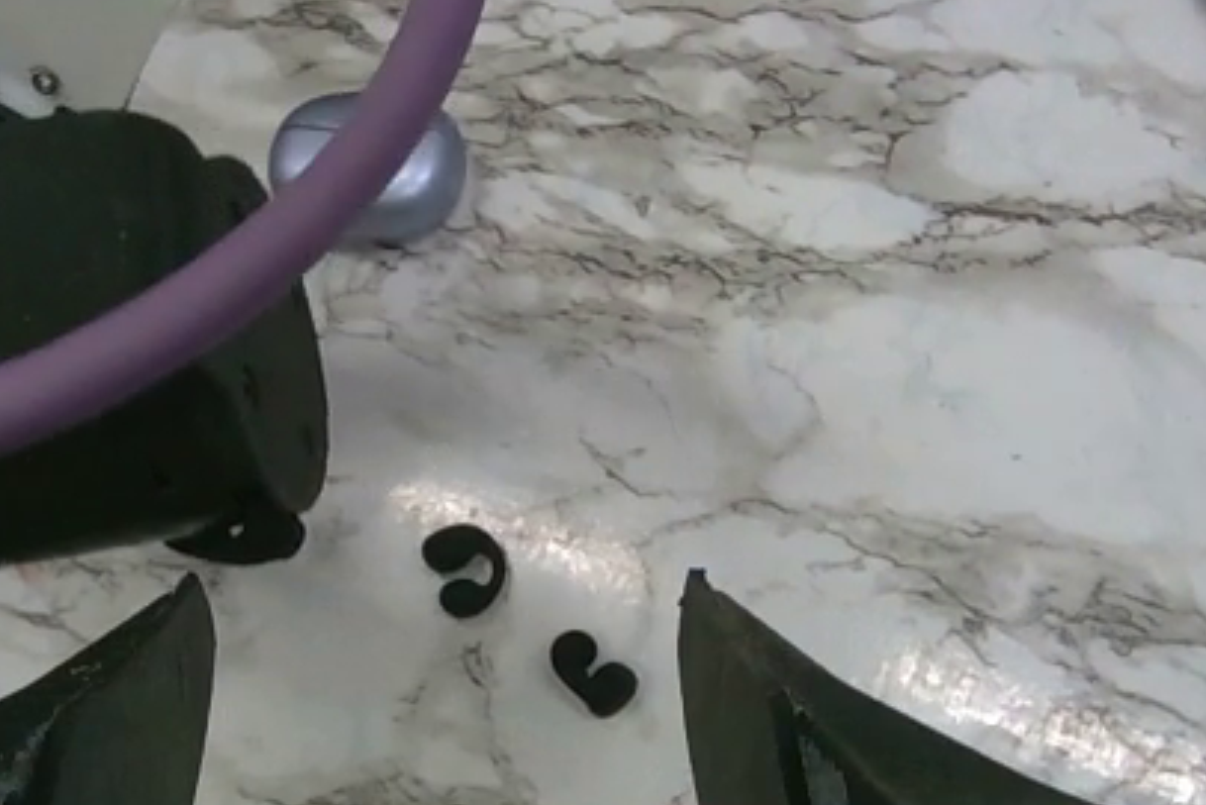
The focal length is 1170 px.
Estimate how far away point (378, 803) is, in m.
0.335
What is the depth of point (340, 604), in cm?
35.3
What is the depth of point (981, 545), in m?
0.319
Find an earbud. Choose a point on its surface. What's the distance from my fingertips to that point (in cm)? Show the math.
Where the fingertips would meet: pixel (441, 624), depth ≈ 14.9 cm
Earbud: pixel (604, 687), depth ≈ 31.9 cm
Ahead = object depth - fingertip depth = 31.9 - 14.9 = 17.0 cm
Right of the fingertips ≈ 3.8 cm
Down from the fingertips ≈ 4.0 cm
Straight-line distance = sqrt(ahead^2 + right^2 + down^2) = sqrt(17.0^2 + 3.8^2 + 4.0^2) = 17.9 cm
